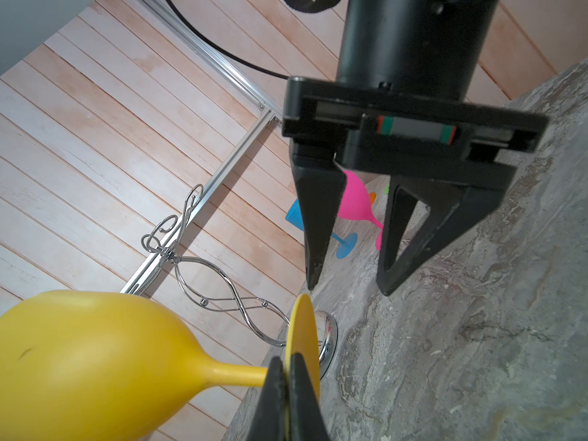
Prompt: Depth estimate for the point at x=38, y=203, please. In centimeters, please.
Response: About 58.3cm

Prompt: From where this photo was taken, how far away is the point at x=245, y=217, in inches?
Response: About 29.5in

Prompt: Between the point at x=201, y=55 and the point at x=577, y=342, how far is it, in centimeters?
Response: About 96.3cm

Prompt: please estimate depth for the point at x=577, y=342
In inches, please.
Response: About 7.5in

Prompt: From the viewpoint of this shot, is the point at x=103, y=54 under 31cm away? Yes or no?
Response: No

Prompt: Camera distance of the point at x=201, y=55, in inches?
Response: About 30.7in

